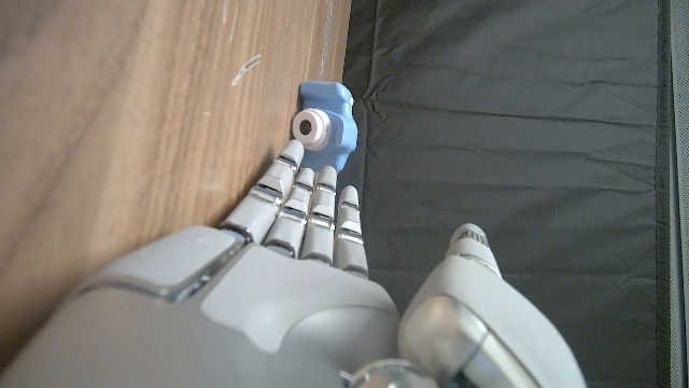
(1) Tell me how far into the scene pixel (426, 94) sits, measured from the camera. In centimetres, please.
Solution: 72.8 centimetres.
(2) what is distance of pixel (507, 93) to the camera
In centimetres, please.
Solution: Close to 71.0 centimetres.
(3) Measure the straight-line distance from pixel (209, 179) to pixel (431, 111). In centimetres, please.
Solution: My estimate is 72.6 centimetres.
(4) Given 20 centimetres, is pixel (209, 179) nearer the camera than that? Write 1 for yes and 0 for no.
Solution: 1
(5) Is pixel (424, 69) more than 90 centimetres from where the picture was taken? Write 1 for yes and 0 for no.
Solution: 0
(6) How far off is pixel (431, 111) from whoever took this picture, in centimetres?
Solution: It's 72.2 centimetres away.
